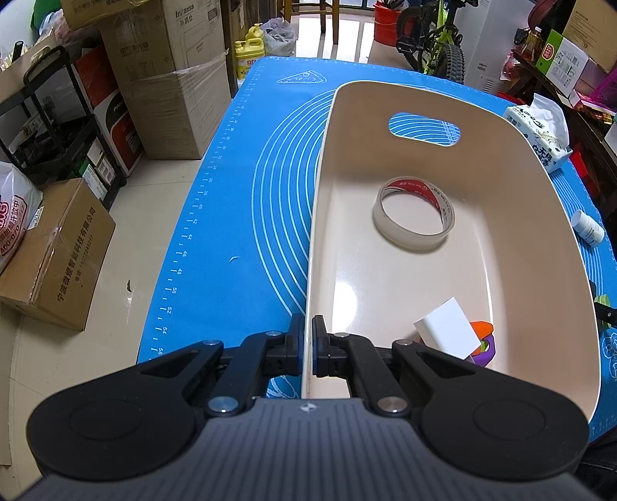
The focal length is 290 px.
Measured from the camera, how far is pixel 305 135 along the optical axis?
1.169ft

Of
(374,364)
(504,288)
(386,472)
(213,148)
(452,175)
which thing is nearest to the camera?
(386,472)

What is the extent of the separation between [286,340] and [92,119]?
38.54 inches

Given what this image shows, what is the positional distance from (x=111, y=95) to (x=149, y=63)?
206 millimetres

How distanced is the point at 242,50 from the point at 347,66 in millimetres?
933

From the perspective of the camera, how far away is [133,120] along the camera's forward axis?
80.0 centimetres

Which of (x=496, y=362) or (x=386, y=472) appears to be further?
(x=496, y=362)

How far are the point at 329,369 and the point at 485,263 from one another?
0.252m

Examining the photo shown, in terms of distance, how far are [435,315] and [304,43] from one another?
2110mm

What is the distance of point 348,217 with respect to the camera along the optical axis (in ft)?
0.948

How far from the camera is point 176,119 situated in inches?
31.69

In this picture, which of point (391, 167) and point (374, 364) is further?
point (391, 167)

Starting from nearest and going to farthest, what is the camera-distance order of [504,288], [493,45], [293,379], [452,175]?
[293,379], [504,288], [452,175], [493,45]

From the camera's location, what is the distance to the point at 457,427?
46 millimetres

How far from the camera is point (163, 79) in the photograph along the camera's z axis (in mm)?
665

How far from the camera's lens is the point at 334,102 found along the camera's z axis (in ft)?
0.695

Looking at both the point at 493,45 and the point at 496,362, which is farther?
the point at 493,45

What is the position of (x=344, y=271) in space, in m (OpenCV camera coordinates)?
(0.032, 0.017, 0.260)

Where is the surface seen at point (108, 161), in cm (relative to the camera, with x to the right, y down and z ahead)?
(-70.6, -31.7, 78.9)

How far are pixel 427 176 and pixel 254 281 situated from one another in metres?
0.222

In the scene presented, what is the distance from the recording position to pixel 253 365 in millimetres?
75

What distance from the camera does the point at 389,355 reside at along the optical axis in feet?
0.300

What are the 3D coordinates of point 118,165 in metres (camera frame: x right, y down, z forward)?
(-0.701, -0.318, 0.850)
